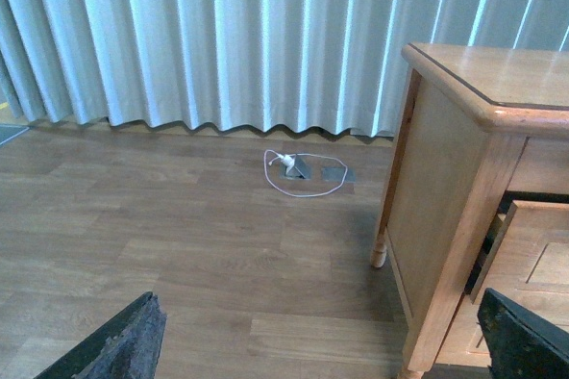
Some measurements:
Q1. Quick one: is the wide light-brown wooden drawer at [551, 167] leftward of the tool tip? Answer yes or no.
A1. No.

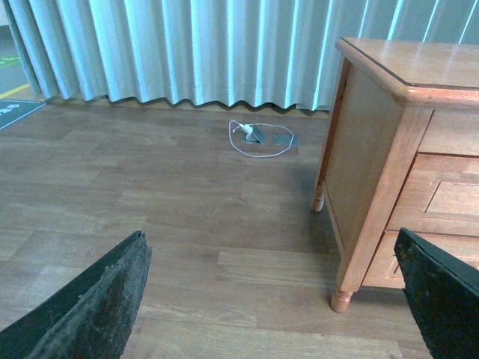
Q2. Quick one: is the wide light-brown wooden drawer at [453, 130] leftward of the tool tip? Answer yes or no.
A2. No.

